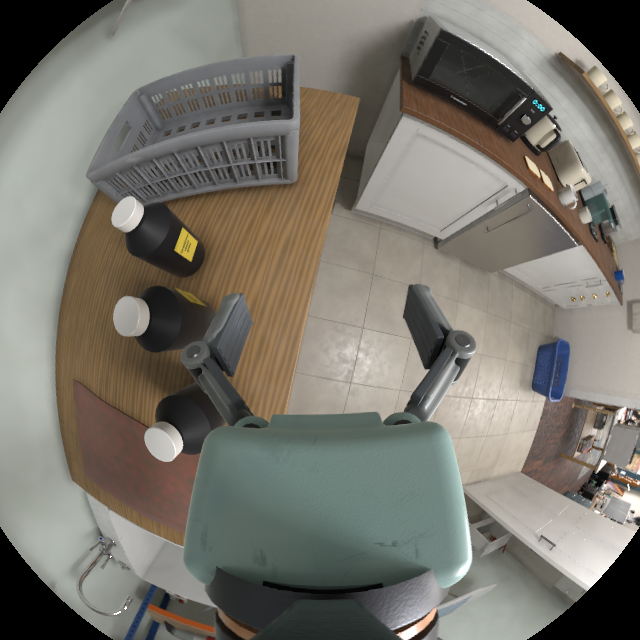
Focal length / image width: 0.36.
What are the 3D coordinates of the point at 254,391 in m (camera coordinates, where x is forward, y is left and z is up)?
(0.378, 0.115, -0.125)

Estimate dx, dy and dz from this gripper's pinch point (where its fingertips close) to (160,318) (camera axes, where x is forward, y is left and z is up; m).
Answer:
(0.079, 0.183, -0.008)

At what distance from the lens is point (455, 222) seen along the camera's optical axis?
1.028 metres

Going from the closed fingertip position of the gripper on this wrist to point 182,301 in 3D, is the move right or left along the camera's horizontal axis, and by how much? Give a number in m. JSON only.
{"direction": "left", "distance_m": 0.176}

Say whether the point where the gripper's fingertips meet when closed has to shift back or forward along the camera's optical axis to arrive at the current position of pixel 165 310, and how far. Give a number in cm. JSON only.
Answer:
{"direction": "forward", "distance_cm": 8.5}

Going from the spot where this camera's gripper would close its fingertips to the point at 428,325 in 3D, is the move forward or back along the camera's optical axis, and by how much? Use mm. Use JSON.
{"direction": "back", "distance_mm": 35}

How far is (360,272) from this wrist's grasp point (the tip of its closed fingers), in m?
1.257

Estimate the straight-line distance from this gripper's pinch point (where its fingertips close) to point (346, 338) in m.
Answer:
1.190

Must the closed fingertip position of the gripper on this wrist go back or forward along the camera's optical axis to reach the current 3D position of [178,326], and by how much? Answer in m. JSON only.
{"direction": "forward", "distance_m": 0.099}

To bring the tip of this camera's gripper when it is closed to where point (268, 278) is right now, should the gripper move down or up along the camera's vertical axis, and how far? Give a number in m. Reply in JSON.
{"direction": "up", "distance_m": 0.063}

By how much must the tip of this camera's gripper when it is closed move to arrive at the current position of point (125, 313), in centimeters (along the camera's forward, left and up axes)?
(4.0, 20.3, -0.3)

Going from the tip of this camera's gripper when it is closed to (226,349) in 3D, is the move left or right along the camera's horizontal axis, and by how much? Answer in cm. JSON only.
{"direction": "left", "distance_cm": 5.0}

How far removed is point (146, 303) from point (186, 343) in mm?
87

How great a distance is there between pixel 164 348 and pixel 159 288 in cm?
7.3

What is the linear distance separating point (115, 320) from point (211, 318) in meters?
0.173

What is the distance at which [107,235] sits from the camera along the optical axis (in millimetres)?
353

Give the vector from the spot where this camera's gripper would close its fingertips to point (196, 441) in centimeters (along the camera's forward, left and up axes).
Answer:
(8.1, 14.9, -15.3)

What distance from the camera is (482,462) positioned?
1.387m

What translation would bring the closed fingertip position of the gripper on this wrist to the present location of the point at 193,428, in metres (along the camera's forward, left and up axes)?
(0.080, 0.149, -0.135)

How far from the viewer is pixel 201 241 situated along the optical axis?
1.222ft
